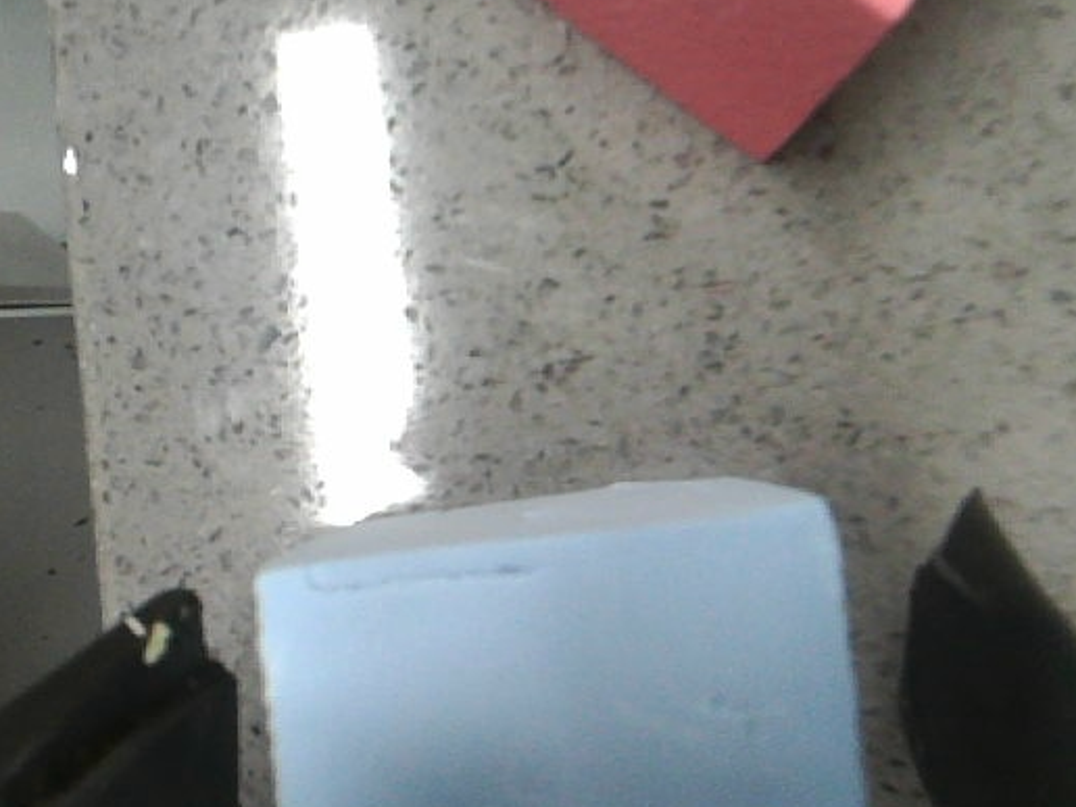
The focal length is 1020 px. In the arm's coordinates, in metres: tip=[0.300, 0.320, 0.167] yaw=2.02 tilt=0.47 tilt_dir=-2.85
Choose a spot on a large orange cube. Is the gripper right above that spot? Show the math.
Large orange cube: pixel (745, 5)
Spot straight below the gripper: (568, 658)
Gap right in the image: about 0.024 m
Gap up in the image: about 0.077 m
Image right, in the arm's axes = (cos(yaw), sin(yaw)) = (cos(2.02), sin(2.02)) = (-0.434, 0.901)
Image up, in the arm's axes = (-sin(yaw), cos(yaw)) = (-0.901, -0.434)
Move = gap right * image right + gap up * image up = 0.024 * (-0.434, 0.901) + 0.077 * (-0.901, -0.434) = (-0.080, -0.012) m
Goal = tip + move = (0.300, 0.320) + (-0.080, -0.012) = (0.220, 0.308) m
Length of the move = sqrt((-0.080)^2 + (-0.012)^2) = 0.081 m
Lined up (within 0.02 m)? 0.081 >= 0.02, so no
